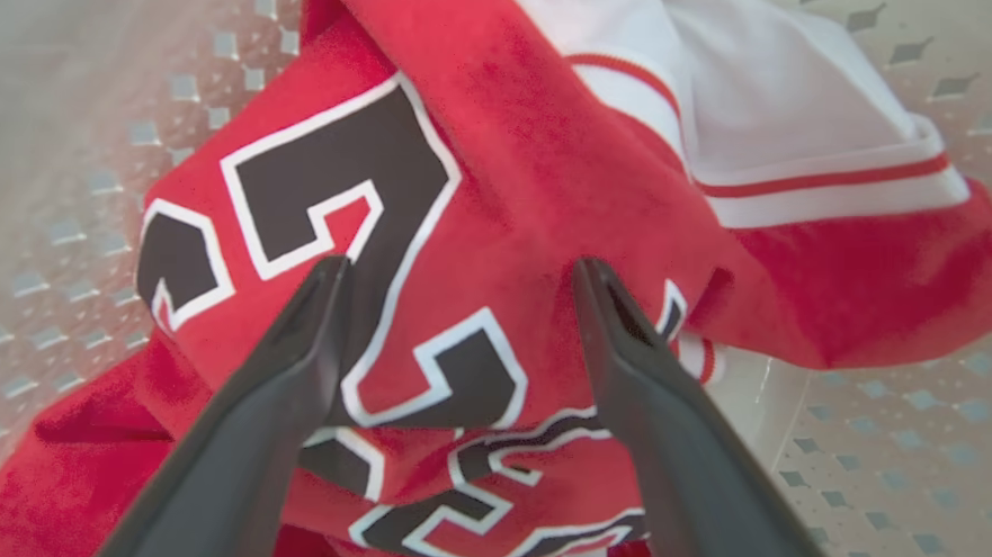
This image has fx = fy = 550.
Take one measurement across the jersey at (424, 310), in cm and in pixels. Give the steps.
Real size ≈ 12.6 cm
Edge pixels: (280, 76), (575, 555)
Apparent size = √((575 - 280)² + (555 - 76)²) = 563 px
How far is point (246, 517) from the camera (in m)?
0.062
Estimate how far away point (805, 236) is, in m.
0.143
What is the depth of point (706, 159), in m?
0.147
